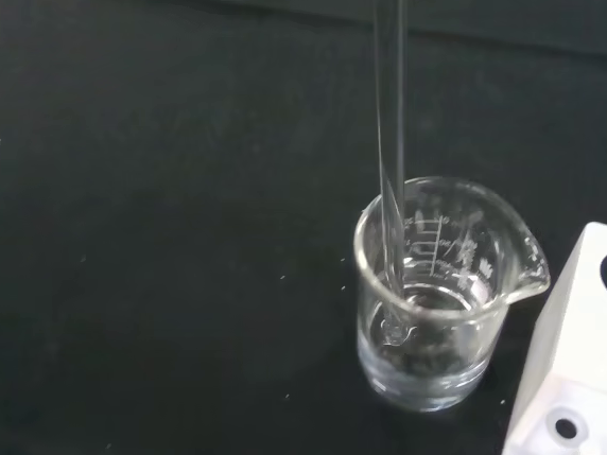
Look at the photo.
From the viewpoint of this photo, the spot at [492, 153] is 41.1 centimetres away.
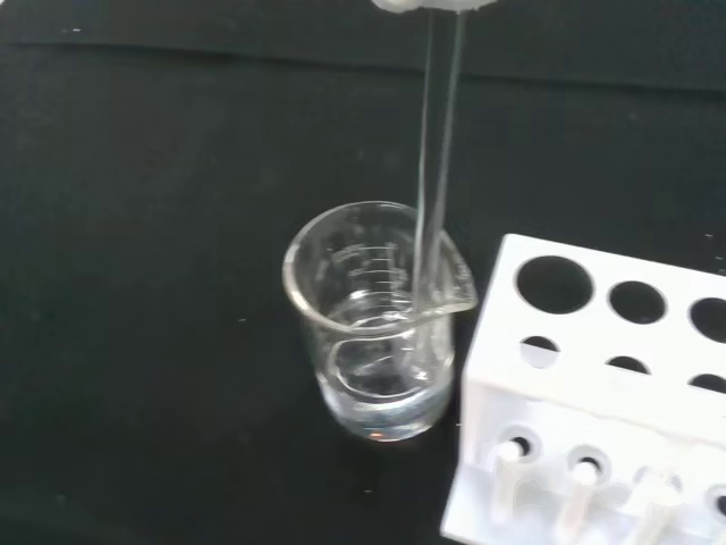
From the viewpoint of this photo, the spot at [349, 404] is 31.0 centimetres away.
